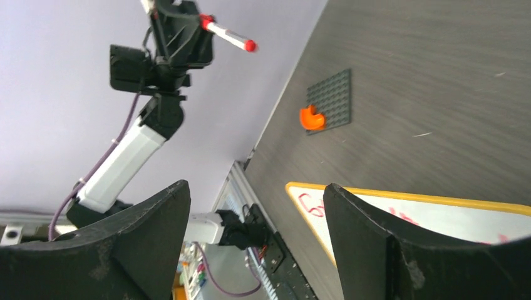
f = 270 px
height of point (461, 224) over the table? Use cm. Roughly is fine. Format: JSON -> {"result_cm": 16}
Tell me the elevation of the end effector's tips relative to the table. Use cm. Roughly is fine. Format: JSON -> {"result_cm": 36}
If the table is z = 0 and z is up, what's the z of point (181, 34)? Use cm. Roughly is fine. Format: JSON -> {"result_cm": 37}
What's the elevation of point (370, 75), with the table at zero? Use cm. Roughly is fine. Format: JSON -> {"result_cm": 0}
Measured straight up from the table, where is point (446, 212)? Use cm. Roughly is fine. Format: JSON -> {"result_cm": 17}
